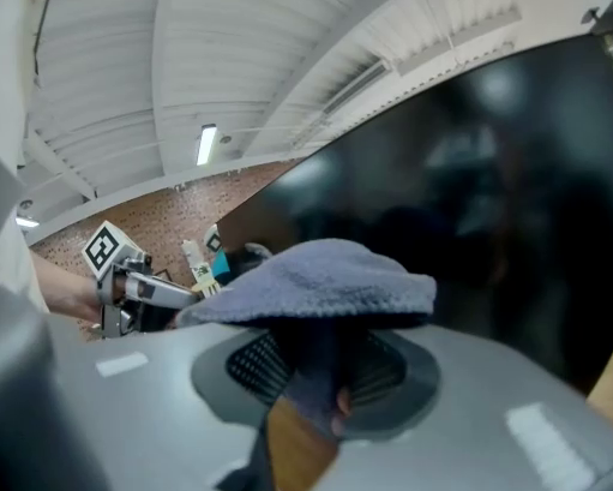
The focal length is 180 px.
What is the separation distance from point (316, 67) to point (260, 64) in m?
0.69

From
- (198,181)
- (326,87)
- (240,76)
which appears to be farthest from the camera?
(198,181)

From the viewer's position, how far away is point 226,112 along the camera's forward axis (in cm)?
220.7

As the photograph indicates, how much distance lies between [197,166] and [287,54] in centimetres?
287.2

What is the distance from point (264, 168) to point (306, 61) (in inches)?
110.93

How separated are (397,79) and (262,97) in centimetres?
225.6

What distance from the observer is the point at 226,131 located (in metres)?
2.66

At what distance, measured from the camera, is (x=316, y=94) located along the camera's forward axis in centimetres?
251.4

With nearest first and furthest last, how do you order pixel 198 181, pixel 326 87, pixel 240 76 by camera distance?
pixel 240 76 < pixel 326 87 < pixel 198 181

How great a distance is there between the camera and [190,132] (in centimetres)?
228.9

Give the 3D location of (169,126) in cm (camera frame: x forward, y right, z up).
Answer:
(191.1, -199.7, 160.9)

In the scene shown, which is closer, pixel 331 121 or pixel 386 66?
pixel 386 66

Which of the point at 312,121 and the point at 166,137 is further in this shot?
the point at 312,121

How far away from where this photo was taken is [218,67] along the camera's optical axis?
1.32m

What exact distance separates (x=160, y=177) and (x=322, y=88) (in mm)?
3509

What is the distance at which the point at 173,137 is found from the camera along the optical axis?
7.135 ft

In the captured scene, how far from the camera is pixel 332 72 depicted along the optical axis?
6.536ft

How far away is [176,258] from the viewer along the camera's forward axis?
318.0 centimetres

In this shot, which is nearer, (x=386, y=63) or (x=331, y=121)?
(x=386, y=63)

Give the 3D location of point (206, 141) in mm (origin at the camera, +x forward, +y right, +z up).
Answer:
(2117, -1429, 1417)

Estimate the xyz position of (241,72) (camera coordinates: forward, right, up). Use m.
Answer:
(1.528, -0.826, 2.019)

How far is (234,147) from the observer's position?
3535mm

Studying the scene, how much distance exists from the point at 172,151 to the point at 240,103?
1518 mm
